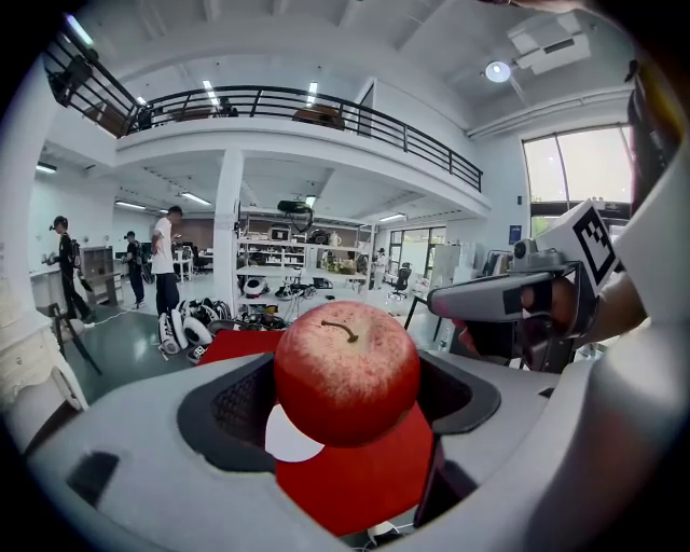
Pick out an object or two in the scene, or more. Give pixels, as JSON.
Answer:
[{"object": "round white plate", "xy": [289, 435]}, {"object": "red apple", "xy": [346, 372]}]

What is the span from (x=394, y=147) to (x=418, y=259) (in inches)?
171.75

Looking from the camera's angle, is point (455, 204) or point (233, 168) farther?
point (455, 204)

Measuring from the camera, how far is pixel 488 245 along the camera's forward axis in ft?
10.900

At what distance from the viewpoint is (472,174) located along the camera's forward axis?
3.217 metres

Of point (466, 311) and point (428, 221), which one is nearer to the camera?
point (466, 311)

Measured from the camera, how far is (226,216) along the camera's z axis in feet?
5.657

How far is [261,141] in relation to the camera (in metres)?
1.640

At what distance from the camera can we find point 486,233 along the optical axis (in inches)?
132.99

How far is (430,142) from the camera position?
105.51 inches

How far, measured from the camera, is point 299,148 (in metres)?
1.812

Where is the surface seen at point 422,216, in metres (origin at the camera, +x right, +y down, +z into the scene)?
(2.739, -2.026, 5.245)

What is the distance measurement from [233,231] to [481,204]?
511.7 cm

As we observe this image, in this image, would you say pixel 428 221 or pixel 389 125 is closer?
pixel 389 125

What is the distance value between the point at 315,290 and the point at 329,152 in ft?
6.877

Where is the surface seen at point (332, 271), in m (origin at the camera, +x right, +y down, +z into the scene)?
(-0.186, -0.036, 2.548)

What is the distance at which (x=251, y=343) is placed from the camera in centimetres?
57.1

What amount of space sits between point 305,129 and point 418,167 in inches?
74.40
